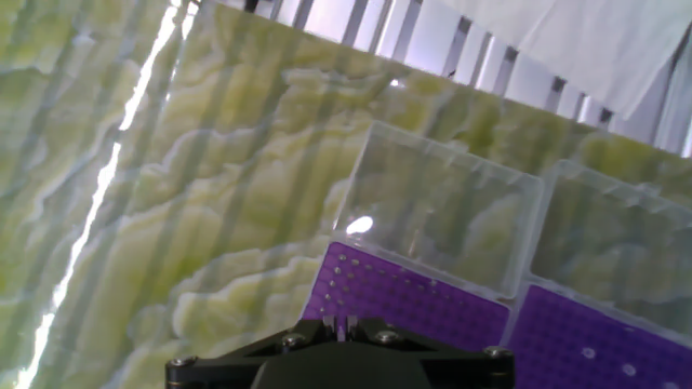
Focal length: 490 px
Operator: What's the distance to the spot at [507, 241] from the camera position? Roughly is fine.
Robot: 14 inches
Operator: Distance of the spot at [424, 85] from the lens? Roughly is fine.
Robot: 14 inches
Operator: Quick one: depth of the spot at [466, 95]? Roughly is fine.
Robot: 14 inches
Operator: So how far away from us is the spot at [527, 352] in this picture? Roughly is fine.
Robot: 12 inches
Operator: What is the distance between the spot at [614, 146] and the spot at [527, 352], measured point to point? Roughly is fine.
Robot: 6 inches
